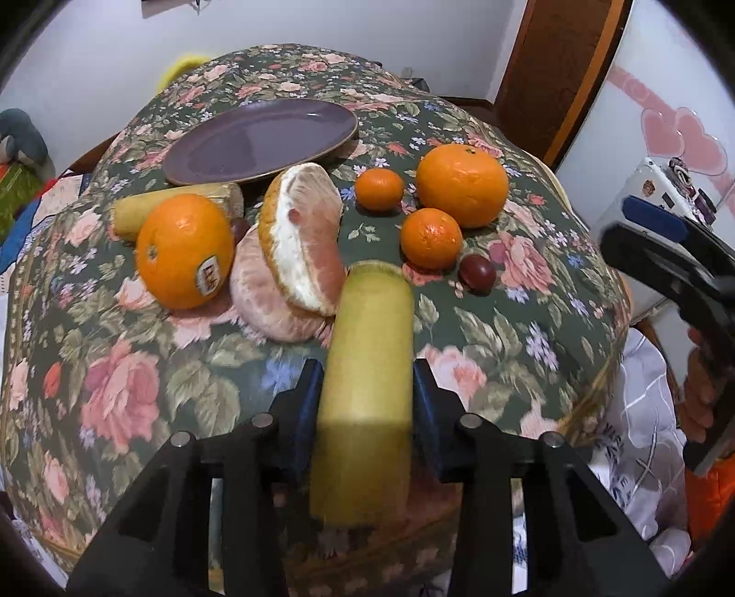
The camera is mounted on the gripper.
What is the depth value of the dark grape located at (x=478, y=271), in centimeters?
~14.9 cm

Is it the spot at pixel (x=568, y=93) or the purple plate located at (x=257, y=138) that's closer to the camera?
the purple plate located at (x=257, y=138)

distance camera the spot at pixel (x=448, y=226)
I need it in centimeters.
~15.1 cm

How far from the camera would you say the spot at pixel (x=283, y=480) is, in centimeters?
~6.1 cm

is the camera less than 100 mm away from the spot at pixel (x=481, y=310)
no

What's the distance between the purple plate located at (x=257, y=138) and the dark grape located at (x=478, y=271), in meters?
~0.238 m

